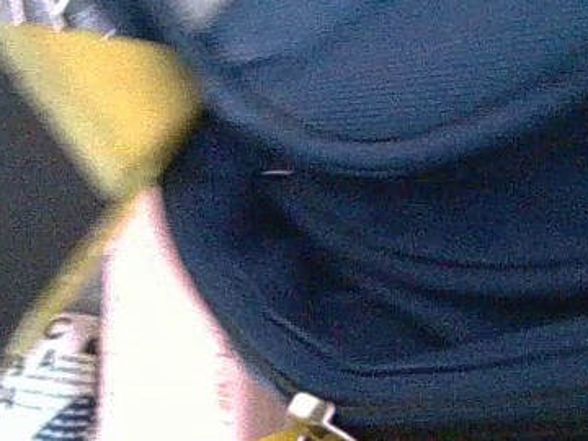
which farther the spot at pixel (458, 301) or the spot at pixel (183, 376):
spot at pixel (183, 376)
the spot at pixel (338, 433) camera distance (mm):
83
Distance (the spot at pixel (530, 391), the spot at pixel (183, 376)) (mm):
135
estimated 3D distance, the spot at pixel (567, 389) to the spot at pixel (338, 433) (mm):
29
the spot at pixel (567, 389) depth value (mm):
76
